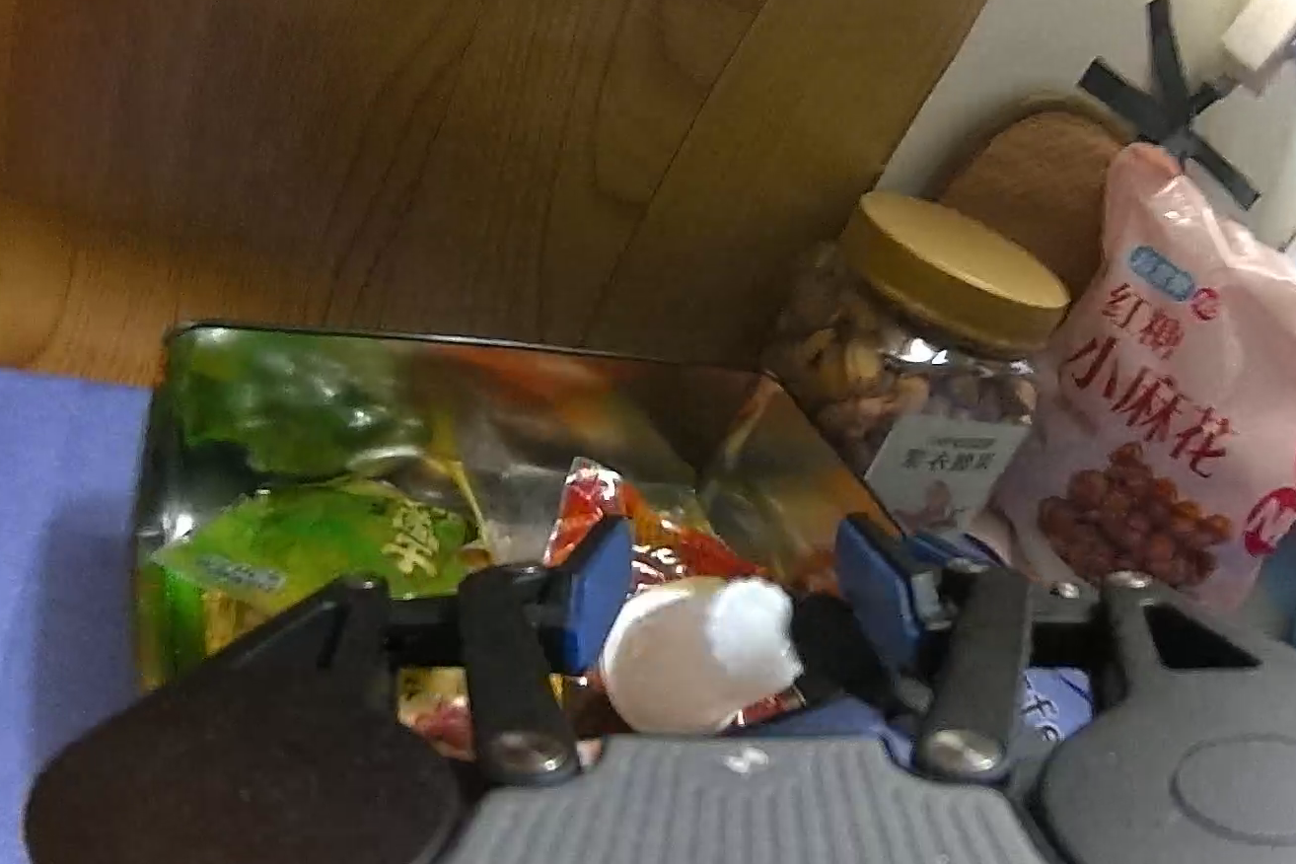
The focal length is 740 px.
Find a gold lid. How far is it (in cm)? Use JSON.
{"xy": [954, 273], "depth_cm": 23.1}
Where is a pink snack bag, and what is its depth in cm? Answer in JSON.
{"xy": [1206, 380], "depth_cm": 29.8}
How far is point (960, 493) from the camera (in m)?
0.271
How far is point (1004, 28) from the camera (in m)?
0.271
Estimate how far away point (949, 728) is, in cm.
6.1
